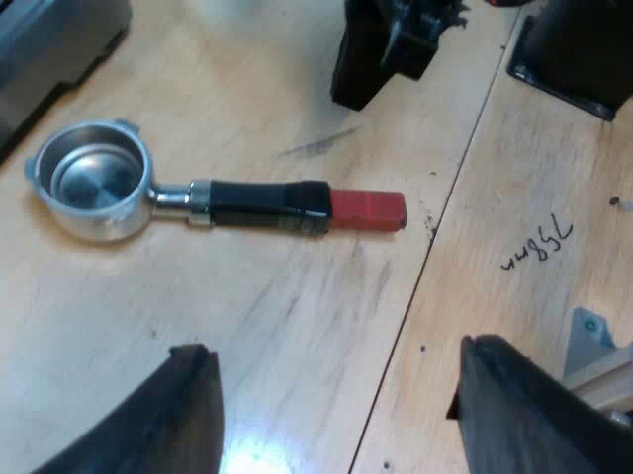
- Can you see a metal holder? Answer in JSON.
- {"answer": true}
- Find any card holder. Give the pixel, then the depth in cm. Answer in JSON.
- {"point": null, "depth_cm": null}
